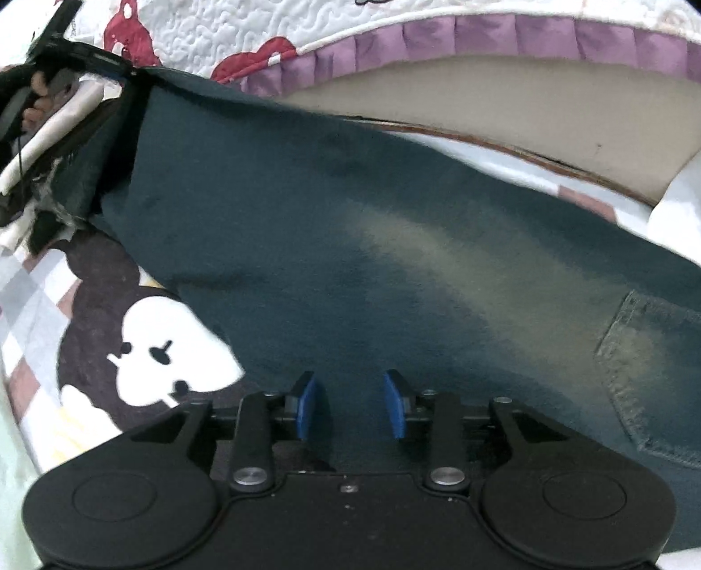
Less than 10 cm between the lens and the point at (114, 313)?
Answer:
No.
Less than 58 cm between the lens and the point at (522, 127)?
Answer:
Yes.
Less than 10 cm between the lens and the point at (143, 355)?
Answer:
No.
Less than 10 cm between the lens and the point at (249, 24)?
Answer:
No.
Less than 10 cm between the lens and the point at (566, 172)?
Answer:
No.
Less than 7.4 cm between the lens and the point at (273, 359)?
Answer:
No.
